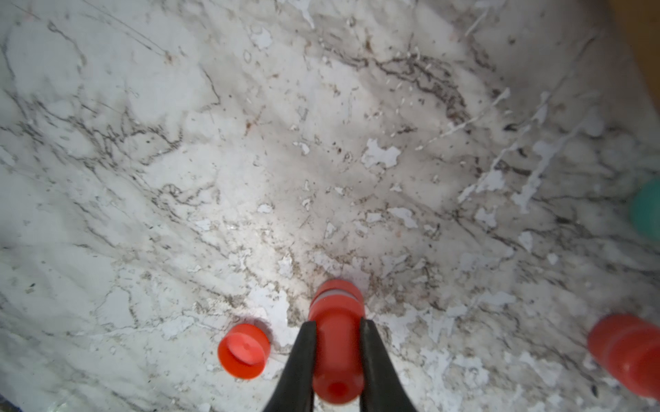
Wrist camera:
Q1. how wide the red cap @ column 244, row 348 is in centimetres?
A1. 2.6

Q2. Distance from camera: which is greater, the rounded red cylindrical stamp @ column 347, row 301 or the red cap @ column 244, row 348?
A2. red cap

